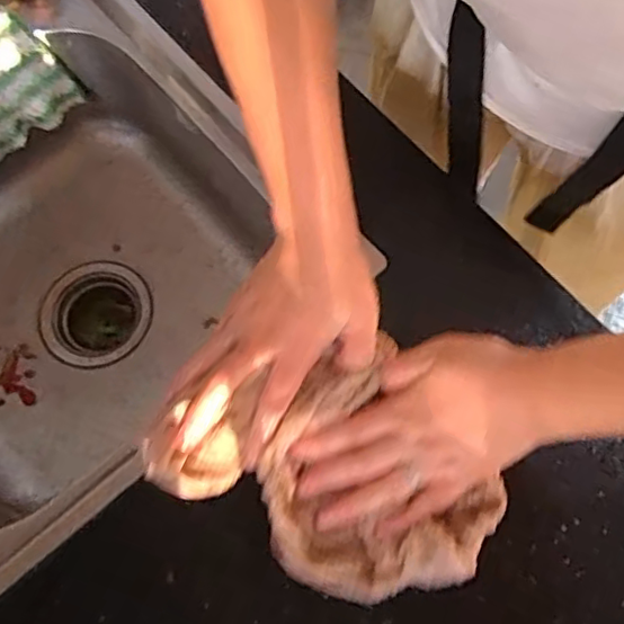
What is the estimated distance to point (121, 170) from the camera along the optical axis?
71.8 centimetres

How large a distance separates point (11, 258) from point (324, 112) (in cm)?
45.4

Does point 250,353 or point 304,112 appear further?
point 250,353

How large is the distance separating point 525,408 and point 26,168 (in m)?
0.552

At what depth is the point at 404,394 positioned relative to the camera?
1.426 ft

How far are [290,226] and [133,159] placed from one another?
35.0 cm

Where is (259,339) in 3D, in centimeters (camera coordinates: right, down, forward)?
(-3.2, 1.4, 44.5)

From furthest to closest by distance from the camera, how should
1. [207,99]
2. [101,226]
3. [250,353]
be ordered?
1. [101,226]
2. [207,99]
3. [250,353]

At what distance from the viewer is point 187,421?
17.88 inches

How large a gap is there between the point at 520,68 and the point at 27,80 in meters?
0.438

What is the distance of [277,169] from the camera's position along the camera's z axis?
0.424 meters

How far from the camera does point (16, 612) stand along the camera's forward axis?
449 millimetres

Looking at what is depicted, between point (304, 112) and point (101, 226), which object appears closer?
point (304, 112)

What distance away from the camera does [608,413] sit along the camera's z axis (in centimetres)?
35.8

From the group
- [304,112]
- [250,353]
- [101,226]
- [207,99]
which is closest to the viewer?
[304,112]

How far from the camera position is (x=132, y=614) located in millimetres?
446

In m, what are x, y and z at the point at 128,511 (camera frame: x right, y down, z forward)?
(-0.115, 0.124, 0.461)

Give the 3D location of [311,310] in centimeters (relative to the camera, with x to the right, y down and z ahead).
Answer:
(0.2, -0.5, 44.2)

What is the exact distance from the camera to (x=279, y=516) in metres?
0.437

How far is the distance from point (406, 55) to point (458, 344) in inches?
11.85

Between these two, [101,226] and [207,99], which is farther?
[101,226]

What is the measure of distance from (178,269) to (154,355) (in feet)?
0.313

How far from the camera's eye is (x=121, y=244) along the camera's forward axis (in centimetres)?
71.4
